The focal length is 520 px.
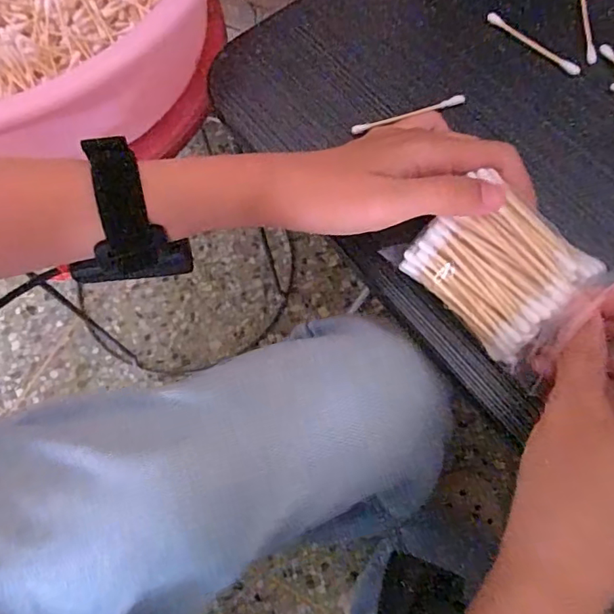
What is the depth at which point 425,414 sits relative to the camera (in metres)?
0.277

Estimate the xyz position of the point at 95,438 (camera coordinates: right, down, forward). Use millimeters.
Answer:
(-118, 73, 283)

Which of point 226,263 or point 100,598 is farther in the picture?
point 226,263

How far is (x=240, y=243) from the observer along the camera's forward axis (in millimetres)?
861

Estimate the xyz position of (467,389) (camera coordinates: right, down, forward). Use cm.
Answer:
(8.4, 4.3, 27.3)

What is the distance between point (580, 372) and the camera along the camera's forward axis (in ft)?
0.700

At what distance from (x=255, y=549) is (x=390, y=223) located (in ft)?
0.586

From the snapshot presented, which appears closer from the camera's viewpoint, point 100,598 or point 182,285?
point 100,598

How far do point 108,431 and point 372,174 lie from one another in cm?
19.6

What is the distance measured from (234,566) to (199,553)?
19 mm

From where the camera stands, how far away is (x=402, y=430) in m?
0.276

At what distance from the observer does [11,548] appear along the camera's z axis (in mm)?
269

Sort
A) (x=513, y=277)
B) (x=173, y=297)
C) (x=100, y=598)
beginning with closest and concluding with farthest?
(x=513, y=277) → (x=100, y=598) → (x=173, y=297)

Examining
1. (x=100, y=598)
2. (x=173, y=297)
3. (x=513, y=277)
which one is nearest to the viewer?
(x=513, y=277)

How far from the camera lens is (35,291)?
0.838 m

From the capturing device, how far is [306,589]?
660 mm

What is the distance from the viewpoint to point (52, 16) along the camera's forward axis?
41.1cm

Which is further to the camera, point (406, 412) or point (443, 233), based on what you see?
point (406, 412)

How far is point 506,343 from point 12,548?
27.7 cm

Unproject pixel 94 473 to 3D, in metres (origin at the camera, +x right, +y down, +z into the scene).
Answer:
(-0.114, 0.089, 0.272)

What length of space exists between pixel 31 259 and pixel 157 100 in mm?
181

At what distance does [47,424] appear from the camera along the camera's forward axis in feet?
1.009

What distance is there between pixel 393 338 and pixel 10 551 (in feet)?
0.775
